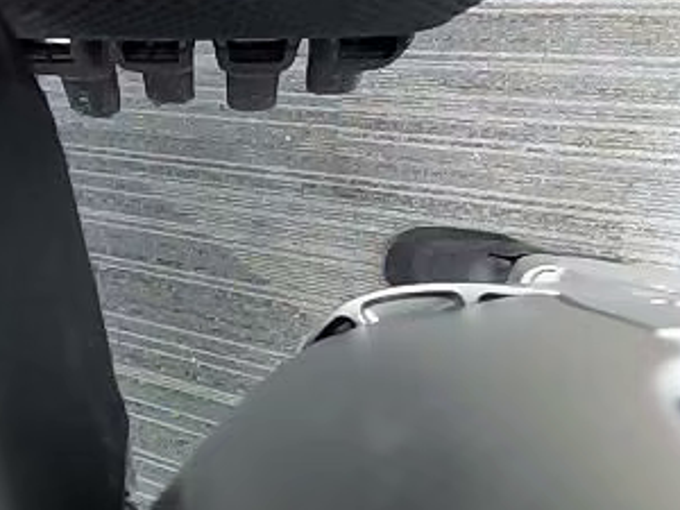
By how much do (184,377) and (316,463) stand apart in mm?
629

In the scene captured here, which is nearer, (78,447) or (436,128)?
(78,447)

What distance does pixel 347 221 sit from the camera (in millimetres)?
648

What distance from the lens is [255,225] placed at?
2.200ft

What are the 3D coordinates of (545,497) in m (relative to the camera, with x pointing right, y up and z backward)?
(0.023, -0.028, -0.086)

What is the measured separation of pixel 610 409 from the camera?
0.103 m

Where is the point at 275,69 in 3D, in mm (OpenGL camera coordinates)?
(-11, 30, -110)

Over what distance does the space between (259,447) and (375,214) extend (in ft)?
1.803

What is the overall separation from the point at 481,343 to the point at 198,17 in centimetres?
7.1

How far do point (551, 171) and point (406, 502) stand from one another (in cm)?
55.4

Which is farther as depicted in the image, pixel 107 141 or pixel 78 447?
pixel 107 141

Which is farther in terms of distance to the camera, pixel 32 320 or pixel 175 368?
pixel 175 368

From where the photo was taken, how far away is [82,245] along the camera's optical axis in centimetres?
6.9

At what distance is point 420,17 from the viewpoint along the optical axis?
0.085m

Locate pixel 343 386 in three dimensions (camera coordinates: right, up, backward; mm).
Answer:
(0, -21, -115)

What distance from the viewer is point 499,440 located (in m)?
0.094

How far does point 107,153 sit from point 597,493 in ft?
2.283

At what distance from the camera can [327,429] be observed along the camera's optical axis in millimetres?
102

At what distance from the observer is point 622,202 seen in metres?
0.595

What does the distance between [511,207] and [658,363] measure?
49.3cm

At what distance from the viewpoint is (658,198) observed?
1.934 ft
